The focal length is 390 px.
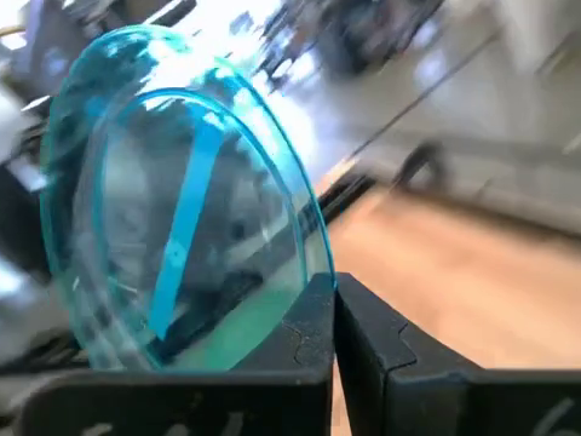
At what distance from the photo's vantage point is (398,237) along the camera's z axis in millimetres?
583

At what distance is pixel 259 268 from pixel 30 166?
62.7cm

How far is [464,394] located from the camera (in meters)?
0.039

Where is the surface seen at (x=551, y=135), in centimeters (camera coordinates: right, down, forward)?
(129.0, -41.0, 189.6)

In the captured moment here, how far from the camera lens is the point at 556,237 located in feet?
1.376

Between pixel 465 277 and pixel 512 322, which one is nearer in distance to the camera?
pixel 512 322

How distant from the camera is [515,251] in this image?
442 mm

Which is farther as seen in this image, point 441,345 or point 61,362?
point 61,362

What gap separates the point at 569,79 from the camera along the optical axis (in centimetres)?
215.2

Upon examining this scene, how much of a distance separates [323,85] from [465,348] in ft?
15.261

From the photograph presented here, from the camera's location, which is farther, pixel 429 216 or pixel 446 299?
pixel 429 216

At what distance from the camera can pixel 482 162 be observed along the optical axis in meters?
2.041

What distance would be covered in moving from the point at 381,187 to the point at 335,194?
9.5cm

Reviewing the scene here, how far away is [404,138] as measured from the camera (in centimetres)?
274.9

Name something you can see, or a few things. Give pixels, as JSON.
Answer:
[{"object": "plate", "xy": [180, 267]}]

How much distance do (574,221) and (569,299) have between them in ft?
0.309

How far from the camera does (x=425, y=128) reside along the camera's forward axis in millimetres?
2697

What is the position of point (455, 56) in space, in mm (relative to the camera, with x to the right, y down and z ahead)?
(1437, -1403, 3358)
